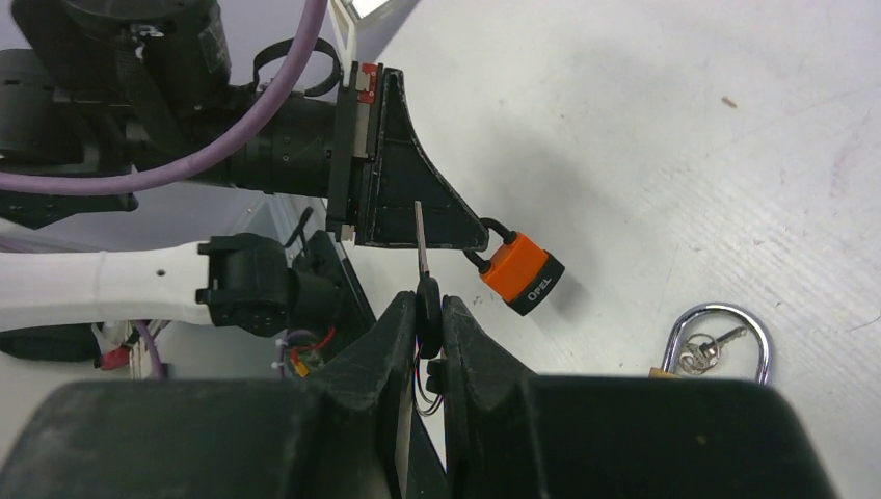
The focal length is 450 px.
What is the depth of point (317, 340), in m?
0.51
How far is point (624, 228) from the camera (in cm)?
33.0
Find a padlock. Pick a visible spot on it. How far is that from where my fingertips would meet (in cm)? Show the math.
Where the fingertips would meet: pixel (428, 304), depth ≈ 14.9 cm
Padlock: pixel (522, 272), depth ≈ 30.1 cm
Forward = object depth - fingertip depth = 30.1 - 14.9 = 15.2 cm
Right of the fingertips ≈ 5.9 cm
Down from the fingertips ≈ -0.2 cm
Straight-line distance = √(forward² + right² + down²) = √(15.2² + 5.9² + (-0.2)²) = 16.3 cm
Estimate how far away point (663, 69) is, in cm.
34.0
